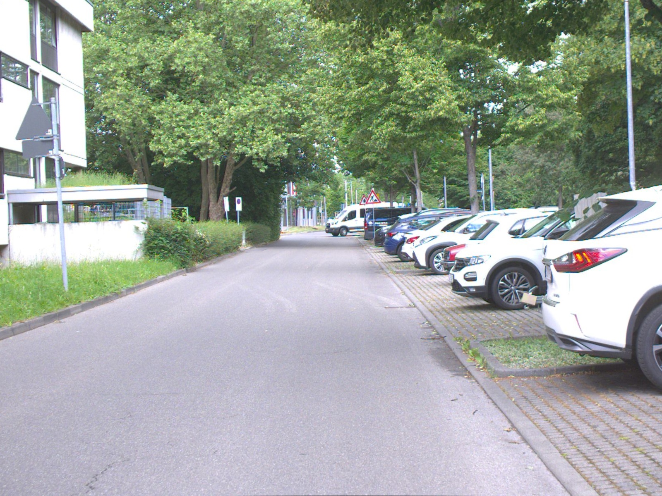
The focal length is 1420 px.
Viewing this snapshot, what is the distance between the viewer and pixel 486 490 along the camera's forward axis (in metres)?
8.27

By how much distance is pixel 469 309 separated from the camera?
22.5 metres

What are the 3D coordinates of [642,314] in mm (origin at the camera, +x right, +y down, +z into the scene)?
(2404, 514, 10928)

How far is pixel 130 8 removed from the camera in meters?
71.0

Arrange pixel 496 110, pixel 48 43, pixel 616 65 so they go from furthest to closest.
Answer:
pixel 48 43 > pixel 616 65 > pixel 496 110

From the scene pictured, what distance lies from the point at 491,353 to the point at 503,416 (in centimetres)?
351

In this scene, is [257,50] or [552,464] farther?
[257,50]

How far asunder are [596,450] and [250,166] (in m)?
69.2

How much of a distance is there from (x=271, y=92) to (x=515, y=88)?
35.3 m

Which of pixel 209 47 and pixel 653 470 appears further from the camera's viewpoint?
pixel 209 47

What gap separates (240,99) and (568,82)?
123ft

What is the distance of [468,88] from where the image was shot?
36756 millimetres

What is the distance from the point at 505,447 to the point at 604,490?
5.78 ft

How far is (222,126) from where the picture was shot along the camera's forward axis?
231ft

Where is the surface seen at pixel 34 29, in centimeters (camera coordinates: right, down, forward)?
(-896, -657, 4291)

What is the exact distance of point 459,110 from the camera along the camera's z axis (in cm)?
3521

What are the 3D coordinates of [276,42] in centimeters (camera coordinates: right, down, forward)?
(-280, -1052, 7287)

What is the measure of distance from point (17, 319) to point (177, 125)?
51.3 meters

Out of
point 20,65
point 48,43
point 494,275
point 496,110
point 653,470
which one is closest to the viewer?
point 653,470

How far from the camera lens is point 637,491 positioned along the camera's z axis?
25.5ft

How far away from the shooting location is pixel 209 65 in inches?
2746

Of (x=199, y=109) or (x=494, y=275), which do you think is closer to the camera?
(x=494, y=275)

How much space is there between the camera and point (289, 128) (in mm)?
71301
